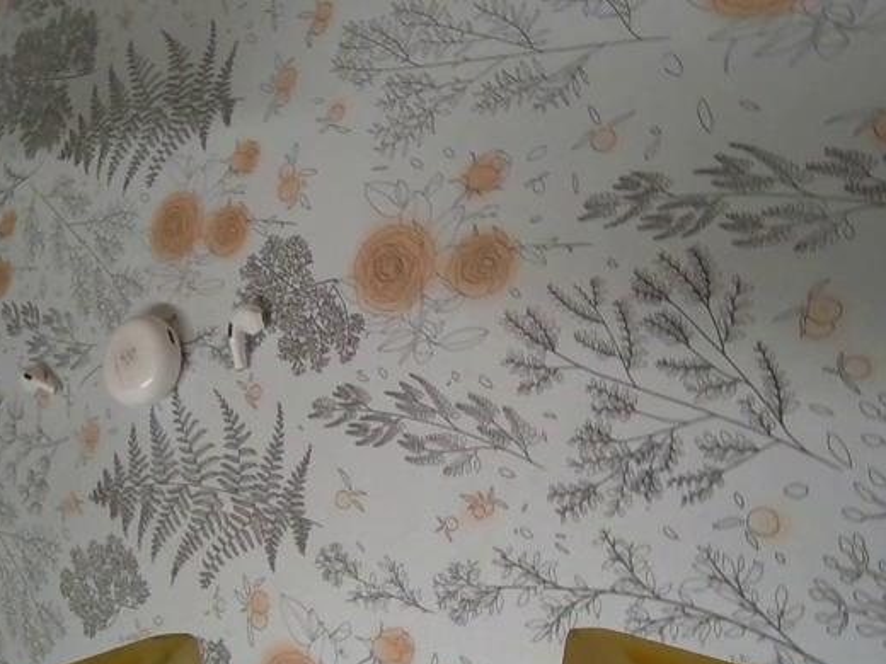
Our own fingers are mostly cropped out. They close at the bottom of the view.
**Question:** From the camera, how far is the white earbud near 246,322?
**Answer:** Measured from the camera, the white earbud near 246,322 is 12.7 inches away.

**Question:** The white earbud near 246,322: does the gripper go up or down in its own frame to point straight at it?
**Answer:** In the gripper frame, the vertical direction toward the white earbud near 246,322 is down.

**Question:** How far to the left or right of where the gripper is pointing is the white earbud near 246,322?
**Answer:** The lateral shift required before the jaws line up with the white earbud near 246,322 is 2.4 inches left.

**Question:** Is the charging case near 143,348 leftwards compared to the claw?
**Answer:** Yes

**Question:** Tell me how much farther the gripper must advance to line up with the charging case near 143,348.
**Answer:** Depth-wise, along the approach, the charging case near 143,348 lies in front of the fingers by 10.0 inches.

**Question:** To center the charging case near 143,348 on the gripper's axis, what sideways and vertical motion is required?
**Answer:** To line the gripper up with the charging case near 143,348 in its own frame, it should move 4.7 inches left and 1.8 inches down.

